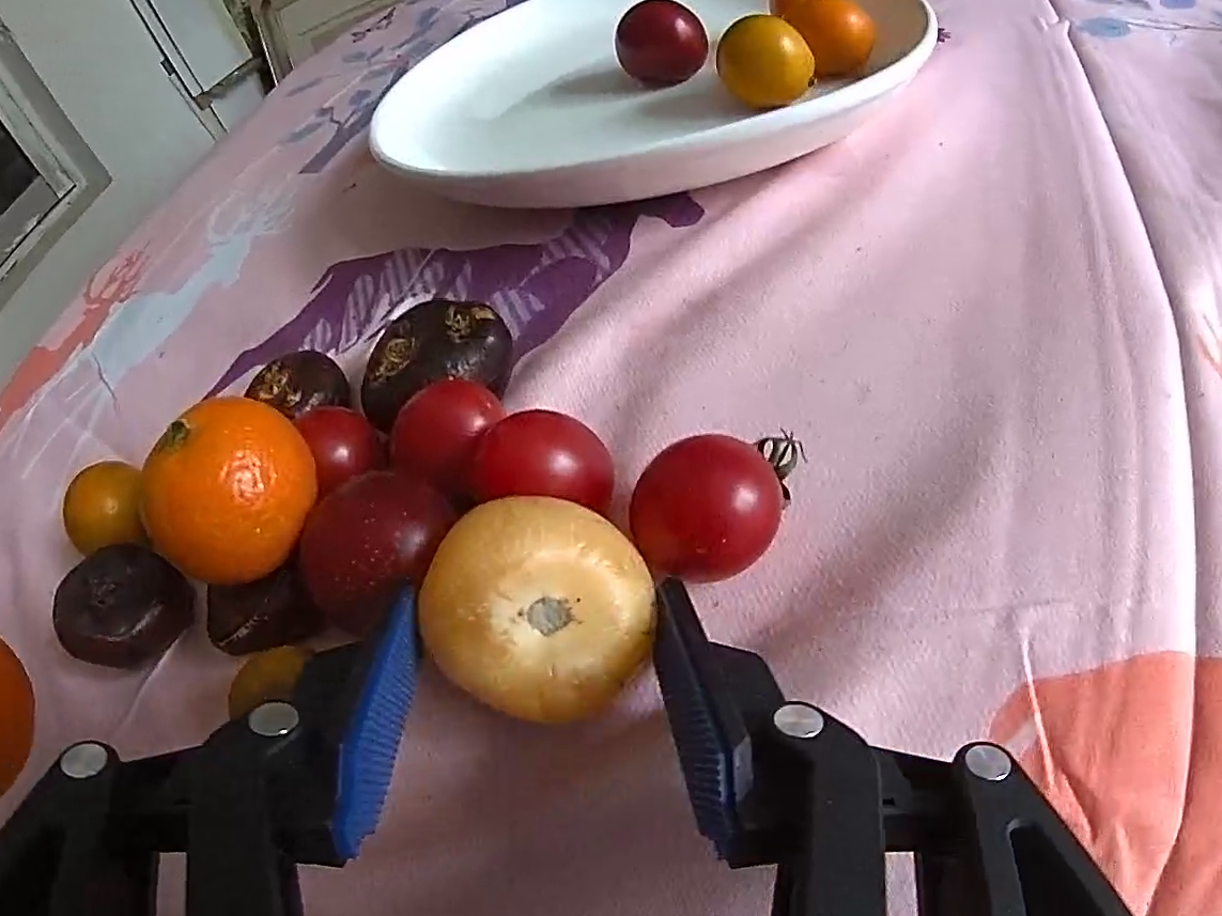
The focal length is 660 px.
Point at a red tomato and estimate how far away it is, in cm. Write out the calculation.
Pixel: (709, 503)
Endpoints: (630, 507), (782, 507)
Span in pixels = 782 − 630 = 152 px
Actual span ≈ 3.0 cm
Distance = focal length × actual span / span in pixels = 660 × 3.0 / 152 = 13.0 cm
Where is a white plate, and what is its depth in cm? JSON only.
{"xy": [520, 112], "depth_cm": 29.6}
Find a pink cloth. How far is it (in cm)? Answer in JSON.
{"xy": [1060, 325], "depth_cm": 13.0}
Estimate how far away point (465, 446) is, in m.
0.151
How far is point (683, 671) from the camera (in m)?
0.094
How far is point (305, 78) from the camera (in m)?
0.555
